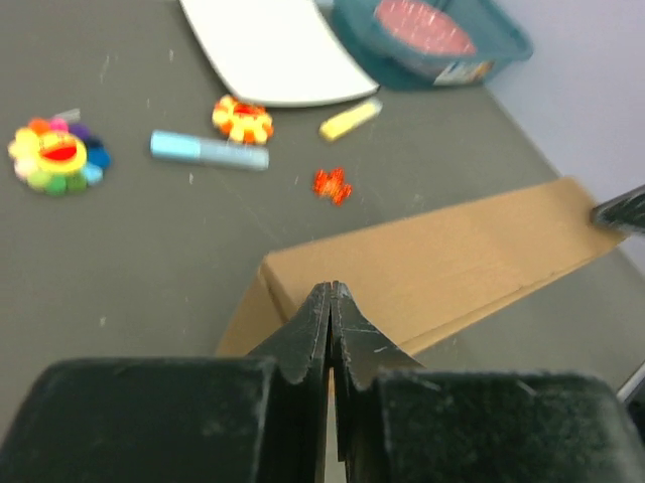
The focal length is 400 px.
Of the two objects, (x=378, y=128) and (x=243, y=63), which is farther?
(x=378, y=128)

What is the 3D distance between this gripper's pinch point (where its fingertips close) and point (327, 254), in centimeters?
3.0

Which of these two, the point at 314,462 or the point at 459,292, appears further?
the point at 459,292

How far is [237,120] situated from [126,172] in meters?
0.128

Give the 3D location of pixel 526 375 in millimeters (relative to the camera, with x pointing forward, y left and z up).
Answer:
(33, -17, -11)

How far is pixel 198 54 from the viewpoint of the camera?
48.6 centimetres

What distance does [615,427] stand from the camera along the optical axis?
0.100 ft

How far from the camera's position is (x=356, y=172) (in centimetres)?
48.3

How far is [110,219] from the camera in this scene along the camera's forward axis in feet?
1.116

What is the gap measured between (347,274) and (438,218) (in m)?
0.074

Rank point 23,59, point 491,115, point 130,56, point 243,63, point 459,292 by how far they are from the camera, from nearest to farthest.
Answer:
point 459,292
point 23,59
point 130,56
point 243,63
point 491,115

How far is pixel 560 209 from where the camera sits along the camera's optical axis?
26.7 centimetres

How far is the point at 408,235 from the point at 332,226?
22.7 centimetres

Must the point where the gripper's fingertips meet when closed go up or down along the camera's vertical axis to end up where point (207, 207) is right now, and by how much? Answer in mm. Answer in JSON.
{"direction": "up", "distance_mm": 53}

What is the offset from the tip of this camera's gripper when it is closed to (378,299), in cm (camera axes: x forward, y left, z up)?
(2.5, -2.2, -0.6)

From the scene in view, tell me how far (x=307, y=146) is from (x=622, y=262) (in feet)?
1.705

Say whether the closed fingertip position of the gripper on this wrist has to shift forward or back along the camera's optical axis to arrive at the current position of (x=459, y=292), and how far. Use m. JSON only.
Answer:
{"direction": "forward", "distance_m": 0.044}

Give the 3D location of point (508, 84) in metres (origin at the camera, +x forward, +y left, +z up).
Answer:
(0.757, -0.351, 0.307)

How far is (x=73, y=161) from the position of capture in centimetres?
33.7

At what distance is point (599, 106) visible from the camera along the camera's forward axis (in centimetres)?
64.7

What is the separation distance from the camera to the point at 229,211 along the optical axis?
388 mm

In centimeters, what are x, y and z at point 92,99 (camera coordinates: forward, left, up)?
(39.6, 23.9, 14.6)

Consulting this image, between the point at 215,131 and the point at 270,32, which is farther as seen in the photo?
the point at 270,32

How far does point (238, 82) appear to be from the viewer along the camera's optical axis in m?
0.462

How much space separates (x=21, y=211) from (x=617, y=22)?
81.6cm

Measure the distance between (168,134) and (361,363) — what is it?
37.4 cm

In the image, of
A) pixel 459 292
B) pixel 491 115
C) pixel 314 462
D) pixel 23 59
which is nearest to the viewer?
pixel 314 462
